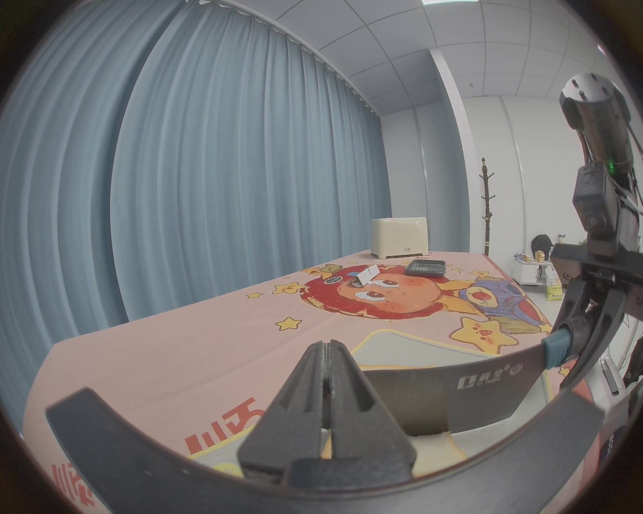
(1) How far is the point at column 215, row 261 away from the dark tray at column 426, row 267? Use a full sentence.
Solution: In the real scene, the point at column 215, row 261 and the dark tray at column 426, row 267 are separated by 89.6 centimetres, point to point.
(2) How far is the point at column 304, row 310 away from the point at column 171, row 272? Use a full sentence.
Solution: In the real scene, the point at column 304, row 310 and the point at column 171, row 272 are separated by 71.2 centimetres, point to point.
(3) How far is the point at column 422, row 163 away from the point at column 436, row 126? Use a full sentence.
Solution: In the real scene, the point at column 422, row 163 and the point at column 436, row 126 are separated by 66.3 centimetres, point to point.
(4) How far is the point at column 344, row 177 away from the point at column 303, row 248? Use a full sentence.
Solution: In the real scene, the point at column 344, row 177 and the point at column 303, row 248 are separated by 90.8 centimetres, point to point.
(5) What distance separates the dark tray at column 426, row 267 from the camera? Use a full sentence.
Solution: Relative to the camera, the dark tray at column 426, row 267 sits at a depth of 42.6 centimetres.
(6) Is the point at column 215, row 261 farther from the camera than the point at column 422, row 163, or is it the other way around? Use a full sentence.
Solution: For the point at column 215, row 261 versus the point at column 422, row 163, the deeper object is the point at column 422, row 163.
